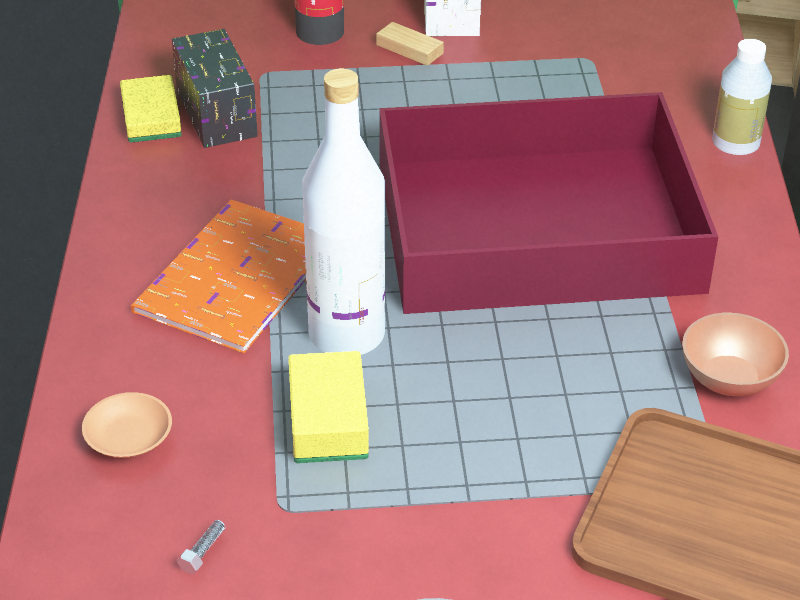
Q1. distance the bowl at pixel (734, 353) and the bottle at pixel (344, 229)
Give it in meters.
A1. 0.41

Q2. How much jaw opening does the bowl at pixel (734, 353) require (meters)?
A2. 0.10

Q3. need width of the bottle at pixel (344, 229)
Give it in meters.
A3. 0.07

